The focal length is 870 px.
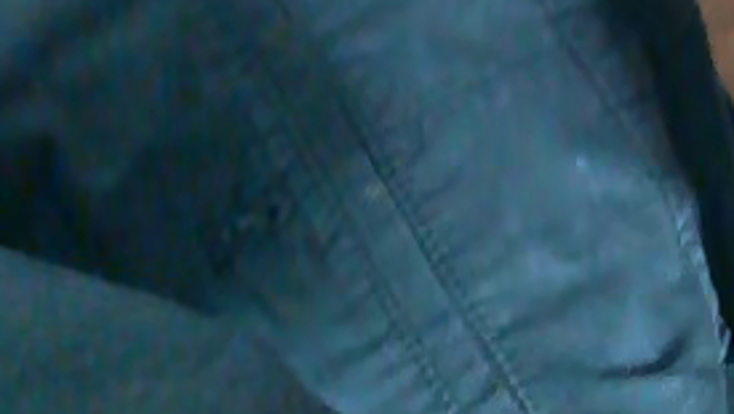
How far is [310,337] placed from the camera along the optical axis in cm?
18.2

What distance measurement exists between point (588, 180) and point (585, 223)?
1.0 cm

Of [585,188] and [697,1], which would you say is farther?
[697,1]

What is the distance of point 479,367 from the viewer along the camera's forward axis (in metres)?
0.180

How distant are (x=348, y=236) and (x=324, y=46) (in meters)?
0.042

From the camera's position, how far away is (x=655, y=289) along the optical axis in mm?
185

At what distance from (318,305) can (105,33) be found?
74 millimetres

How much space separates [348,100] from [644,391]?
0.089 m

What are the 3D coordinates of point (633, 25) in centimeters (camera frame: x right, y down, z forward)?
(6.6, -4.5, 20.8)

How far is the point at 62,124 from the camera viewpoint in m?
0.193

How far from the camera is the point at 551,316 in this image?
18.3 centimetres

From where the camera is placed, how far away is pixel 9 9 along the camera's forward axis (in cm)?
19.7

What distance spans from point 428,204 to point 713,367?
2.84 inches

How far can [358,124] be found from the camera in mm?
191

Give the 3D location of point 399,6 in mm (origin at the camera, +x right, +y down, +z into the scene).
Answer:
(8, -45, 200)

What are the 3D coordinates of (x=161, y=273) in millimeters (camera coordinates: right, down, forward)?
(-40, 14, 187)

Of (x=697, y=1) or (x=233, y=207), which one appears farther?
(x=697, y=1)

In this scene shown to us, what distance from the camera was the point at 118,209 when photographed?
189mm

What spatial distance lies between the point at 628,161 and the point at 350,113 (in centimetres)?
6.4

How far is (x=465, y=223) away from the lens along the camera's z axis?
18.7cm
